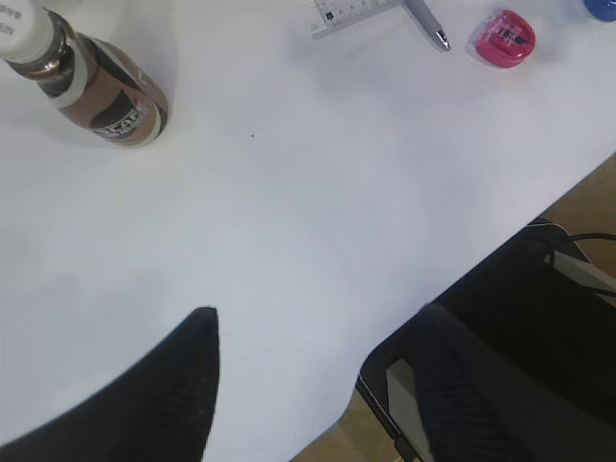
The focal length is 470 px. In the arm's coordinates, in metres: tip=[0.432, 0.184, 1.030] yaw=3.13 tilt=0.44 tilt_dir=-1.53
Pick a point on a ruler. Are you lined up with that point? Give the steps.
Ruler: at (339, 18)
Going straight down, the gripper lands at: (320, 277)
Error right in the image ~ 0.014 m
Error up in the image ~ 0.211 m
Image right, in the arm's axes = (cos(yaw), sin(yaw)) = (cos(3.13), sin(3.13)) = (-1.000, 0.012)
Image up, in the arm's axes = (-sin(yaw), cos(yaw)) = (-0.012, -1.000)
Move = error right * image right + error up * image up = 0.014 * (-1.000, 0.012) + 0.211 * (-0.012, -1.000) = (-0.017, -0.211) m
Target = tip + move = (0.432, 0.184) + (-0.017, -0.211) = (0.415, -0.027) m
Length of the move = sqrt((-0.017)**2 + (-0.211)**2) = 0.212 m
Lined up (within 0.02 m)? 0.212 >= 0.02, so no
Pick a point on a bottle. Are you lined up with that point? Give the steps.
Bottle: at (90, 81)
Going straight down, the gripper lands at: (320, 277)
Error right in the image ~ -0.133 m
Error up in the image ~ 0.118 m
Image right, in the arm's axes = (cos(yaw), sin(yaw)) = (cos(3.13), sin(3.13)) = (-1.000, 0.012)
Image up, in the arm's axes = (-sin(yaw), cos(yaw)) = (-0.012, -1.000)
Move = error right * image right + error up * image up = -0.133 * (-1.000, 0.012) + 0.118 * (-0.012, -1.000) = (0.132, -0.120) m
Target = tip + move = (0.432, 0.184) + (0.132, -0.120) = (0.564, 0.064) m
Length of the move = sqrt(0.132**2 + (-0.120)**2) = 0.178 m
Lined up (within 0.02 m)? 0.178 >= 0.02, so no
